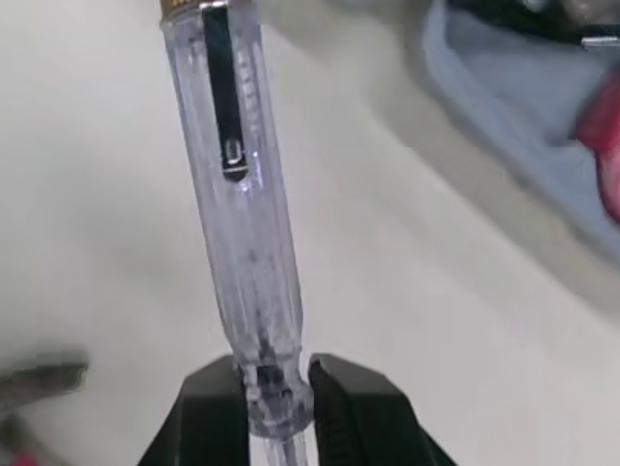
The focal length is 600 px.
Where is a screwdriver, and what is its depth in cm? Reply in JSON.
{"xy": [210, 26], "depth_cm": 7.4}
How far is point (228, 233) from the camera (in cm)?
8.7
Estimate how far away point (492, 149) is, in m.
0.158
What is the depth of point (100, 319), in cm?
16.6
